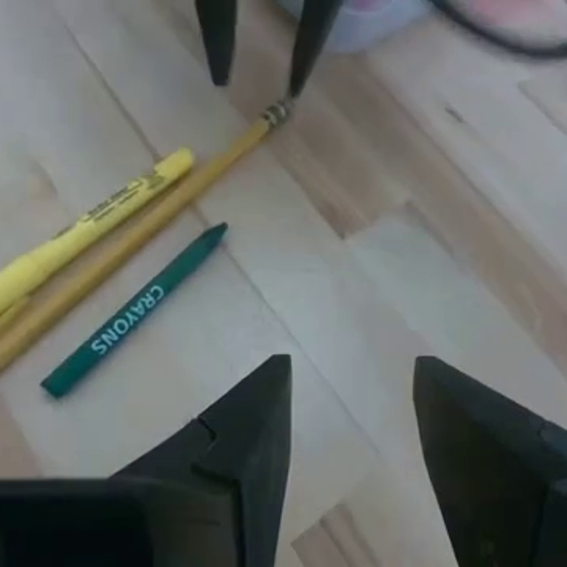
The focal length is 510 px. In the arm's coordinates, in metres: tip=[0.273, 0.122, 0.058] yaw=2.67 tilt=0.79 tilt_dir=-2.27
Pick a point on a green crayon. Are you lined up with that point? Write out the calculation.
Green crayon: at (128, 318)
Spot straight below the gripper: (283, 428)
Error right in the picture ≈ -0.058 m
Error up in the picture ≈ 0.037 m
Picture right, in the arm's axes = (cos(yaw), sin(yaw)) = (cos(2.67), sin(2.67)) = (-0.891, 0.454)
Picture up, in the arm's axes = (-sin(yaw), cos(yaw)) = (-0.454, -0.891)
Move = error right · picture right + error up · picture up = -0.058 · (-0.891, 0.454) + 0.037 · (-0.454, -0.891) = (0.035, -0.059) m
New position = tip + move = (0.273, 0.122) + (0.035, -0.059) = (0.308, 0.063) m
Distance to move = √(0.035² + (-0.059)²) = 0.069 m
Lined up (within 0.02 m)? 0.069 ≥ 0.02, so no
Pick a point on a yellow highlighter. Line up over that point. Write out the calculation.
Yellow highlighter: at (22, 281)
Spot straight below the gripper: (283, 428)
Error right in the picture ≈ -0.095 m
Error up in the picture ≈ 0.047 m
Picture right, in the arm's axes = (cos(yaw), sin(yaw)) = (cos(2.67), sin(2.67)) = (-0.891, 0.454)
Picture up, in the arm's axes = (-sin(yaw), cos(yaw)) = (-0.454, -0.891)
Move = error right · picture right + error up · picture up = -0.095 · (-0.891, 0.454) + 0.047 · (-0.454, -0.891) = (0.063, -0.085) m
New position = tip + move = (0.273, 0.122) + (0.063, -0.085) = (0.336, 0.037) m
Distance to move = √(0.063² + (-0.085)²) = 0.106 m
Lined up to begin with (within 0.02 m)? 0.106 ≥ 0.02, so no
